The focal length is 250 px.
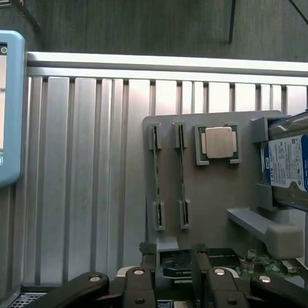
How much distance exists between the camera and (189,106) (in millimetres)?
376

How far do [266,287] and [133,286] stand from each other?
0.050 metres

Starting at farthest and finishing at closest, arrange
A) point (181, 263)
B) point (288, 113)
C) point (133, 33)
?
point (133, 33) → point (288, 113) → point (181, 263)

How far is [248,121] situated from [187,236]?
0.622ft

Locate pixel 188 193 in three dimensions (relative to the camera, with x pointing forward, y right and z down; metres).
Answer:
(0.362, 0.049, 0.057)

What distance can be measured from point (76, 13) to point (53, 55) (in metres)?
1.056

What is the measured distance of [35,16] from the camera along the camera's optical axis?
1.250 metres

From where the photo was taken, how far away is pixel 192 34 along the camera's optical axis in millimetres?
1258

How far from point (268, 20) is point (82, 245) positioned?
140.3cm

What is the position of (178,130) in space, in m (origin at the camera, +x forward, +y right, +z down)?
(0.346, 0.034, -0.032)

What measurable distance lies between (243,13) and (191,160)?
48.58 inches

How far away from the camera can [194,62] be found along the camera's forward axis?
38.0 cm

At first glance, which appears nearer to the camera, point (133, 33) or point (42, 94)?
point (42, 94)

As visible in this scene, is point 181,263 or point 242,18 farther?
point 242,18

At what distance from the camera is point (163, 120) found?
14.51 inches

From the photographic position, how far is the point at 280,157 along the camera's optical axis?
0.995 feet

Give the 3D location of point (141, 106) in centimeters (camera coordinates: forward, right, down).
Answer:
(37.6, -1.8, -7.0)

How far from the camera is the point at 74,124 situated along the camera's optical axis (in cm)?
37.4

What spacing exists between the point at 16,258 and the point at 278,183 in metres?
0.375

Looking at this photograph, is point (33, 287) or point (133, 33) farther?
point (133, 33)

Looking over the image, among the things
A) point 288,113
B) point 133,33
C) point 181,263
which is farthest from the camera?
point 133,33

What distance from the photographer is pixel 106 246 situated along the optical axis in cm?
36.6

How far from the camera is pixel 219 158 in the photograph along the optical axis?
364 mm
